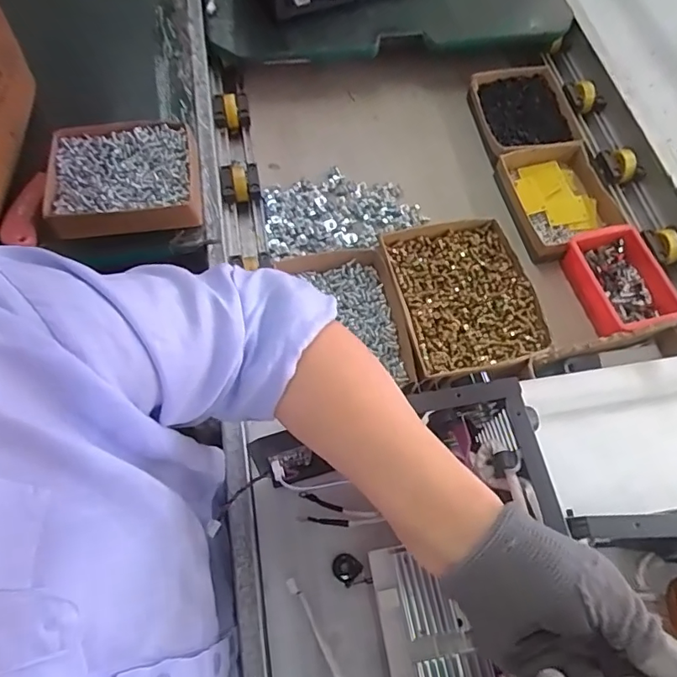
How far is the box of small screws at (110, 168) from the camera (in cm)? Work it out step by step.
Endpoints: (45, 184), (201, 184)
Physical span ≈ 18.9 cm
Span in the image = 201 − 45 = 156 px
Focal length ≈ 510 px
Distance from the camera = focal length × physical span / span in the image = 510 × 18.9 / 156 = 61.8 cm
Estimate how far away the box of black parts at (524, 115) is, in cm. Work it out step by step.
Endpoints: (475, 123), (564, 95)
Physical span ≈ 14.7 cm
Span in the image = √((564 − 475)² + (123 − 95)²) = 93 px
Distance from the camera = focal length × physical span / span in the image = 510 × 14.7 / 93 = 80.6 cm
